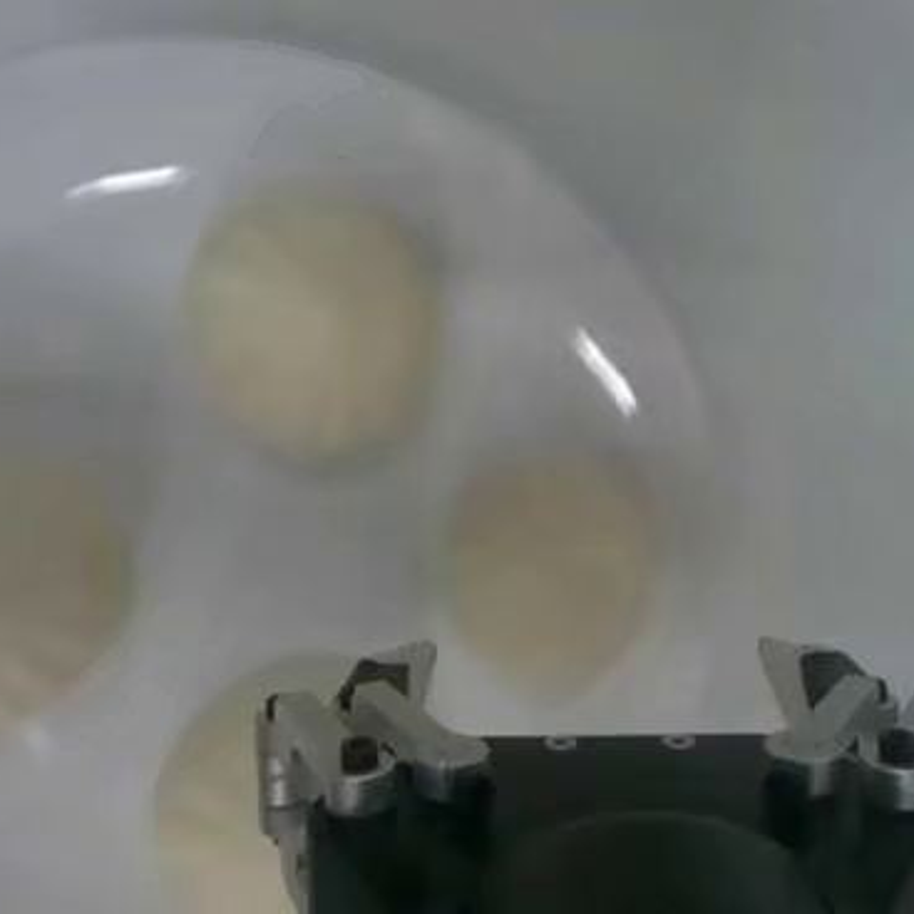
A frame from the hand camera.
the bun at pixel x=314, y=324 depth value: 28.3 cm
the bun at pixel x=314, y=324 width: 8.6 cm
